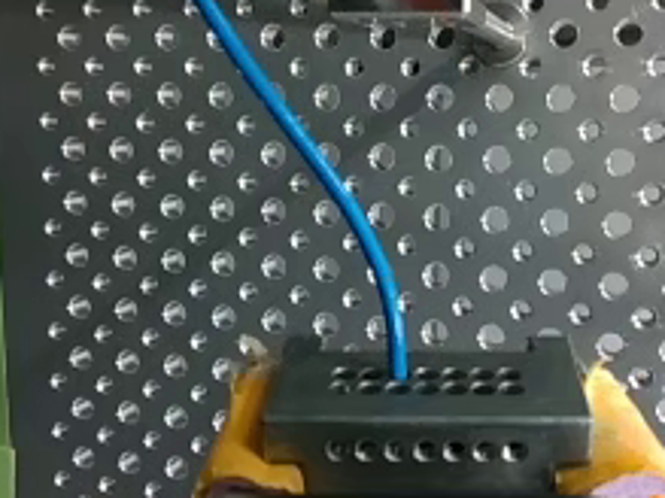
depth of the point at (x=283, y=183)
Roughly is fine. Roughly 33 cm
What's the z-distance of the point at (x=624, y=110) from the camera? Roughly is fine. Roughly 29 cm
What distance is the point at (x=244, y=277) from the camera at? Roughly is fine. Roughly 34 cm
I'd like the distance from the camera to the grey connector @ (x=432, y=390). Roughly is fine. Roughly 12 cm
Guess how far the point at (x=593, y=159) is from the lens. Roughly is fine. Roughly 29 cm
How far from the camera would you say the point at (x=645, y=126) is? Roughly is fine. Roughly 28 cm
The grey connector @ (x=432, y=390) and the point at (x=384, y=56): distance? Roughly is fine. Roughly 21 cm
